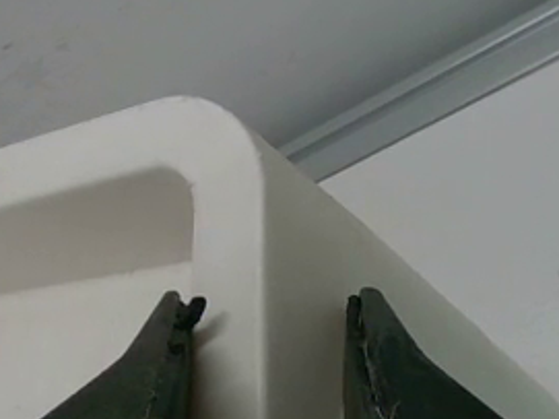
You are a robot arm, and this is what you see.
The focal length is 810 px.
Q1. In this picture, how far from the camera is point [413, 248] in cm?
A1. 43.7cm.

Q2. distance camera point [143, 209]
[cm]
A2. 16.9cm.

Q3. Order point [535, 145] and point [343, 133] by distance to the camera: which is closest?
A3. Point [535, 145].

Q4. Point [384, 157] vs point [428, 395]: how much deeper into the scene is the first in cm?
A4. 38.1cm.

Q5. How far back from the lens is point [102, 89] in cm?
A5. 49.3cm.

